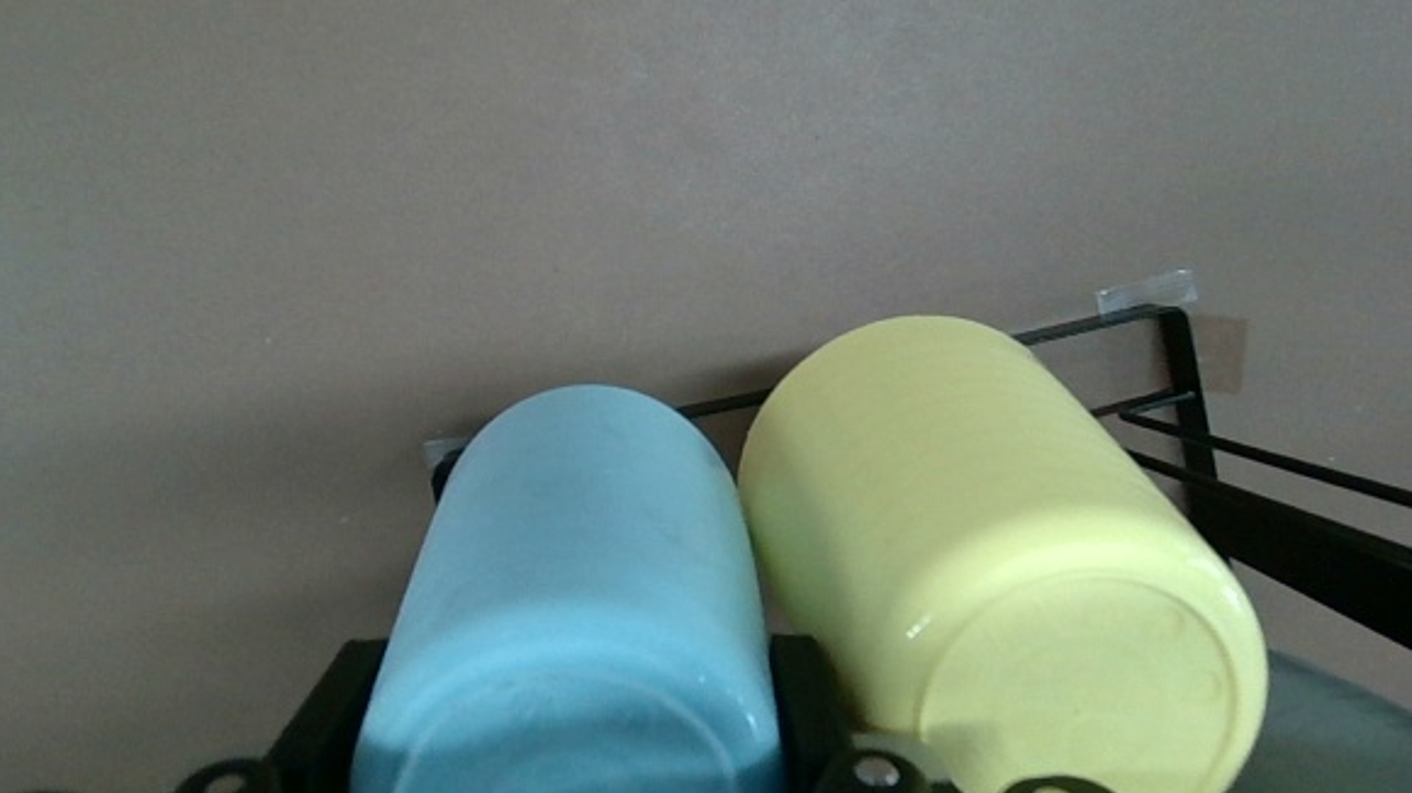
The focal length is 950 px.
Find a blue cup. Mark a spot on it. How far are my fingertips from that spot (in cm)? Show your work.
Where the fingertips would meet: at (581, 678), depth ≈ 16.4 cm
Blue cup: at (575, 643), depth ≈ 12.3 cm
Forward = object depth - fingertip depth = 12.3 - 16.4 = -4.1 cm
Right of the fingertips ≈ 0.2 cm
Down from the fingertips ≈ -2.0 cm
Distance = √(forward² + right² + down²) = √((-4.1)² + 0.2² + (-2.0)²) = 4.6 cm
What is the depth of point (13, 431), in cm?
27.8
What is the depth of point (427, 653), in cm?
12.6
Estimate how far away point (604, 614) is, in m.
0.126
